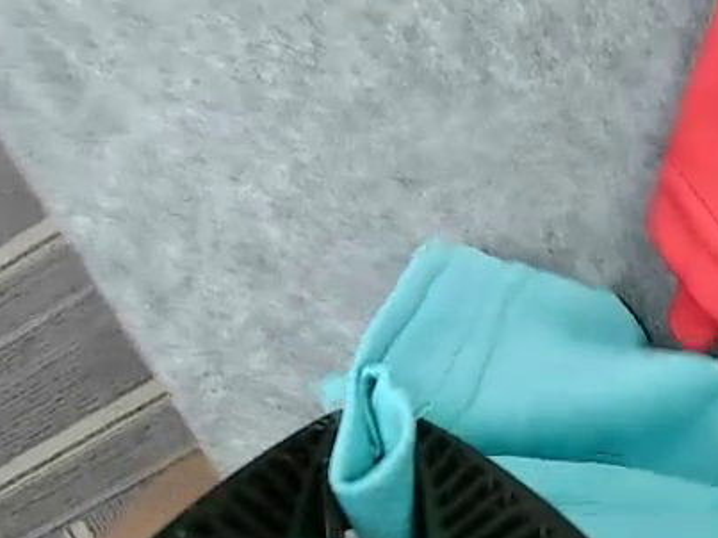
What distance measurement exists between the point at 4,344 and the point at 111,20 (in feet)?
3.682

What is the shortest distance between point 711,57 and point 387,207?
0.100 m

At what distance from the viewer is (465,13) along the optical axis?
0.236 m

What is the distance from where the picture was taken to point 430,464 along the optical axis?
0.120m

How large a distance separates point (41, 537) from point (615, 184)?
1300mm

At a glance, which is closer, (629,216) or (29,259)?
(629,216)

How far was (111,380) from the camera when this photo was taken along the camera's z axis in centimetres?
124.0

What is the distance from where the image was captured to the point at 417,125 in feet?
0.802

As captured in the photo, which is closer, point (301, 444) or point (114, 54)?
point (301, 444)

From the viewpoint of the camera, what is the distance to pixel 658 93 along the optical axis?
0.754 ft

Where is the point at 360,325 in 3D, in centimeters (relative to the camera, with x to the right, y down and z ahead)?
(0.1, 1.8, 25.7)

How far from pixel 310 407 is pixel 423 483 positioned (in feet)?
0.500

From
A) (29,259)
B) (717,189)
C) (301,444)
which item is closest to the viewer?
(301,444)

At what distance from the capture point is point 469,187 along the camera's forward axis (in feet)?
0.803

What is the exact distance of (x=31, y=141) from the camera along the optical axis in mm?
267

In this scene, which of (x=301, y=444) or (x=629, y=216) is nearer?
(x=301, y=444)

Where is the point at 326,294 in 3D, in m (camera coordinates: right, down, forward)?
(-0.010, 0.008, 0.259)

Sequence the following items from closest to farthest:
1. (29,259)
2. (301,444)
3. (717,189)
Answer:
1. (301,444)
2. (717,189)
3. (29,259)

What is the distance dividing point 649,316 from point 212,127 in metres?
0.146

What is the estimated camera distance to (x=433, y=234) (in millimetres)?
248

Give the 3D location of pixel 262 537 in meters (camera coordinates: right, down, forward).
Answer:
(-0.012, 0.034, 0.102)

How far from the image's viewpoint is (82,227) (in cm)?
26.9

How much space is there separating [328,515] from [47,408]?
1253mm
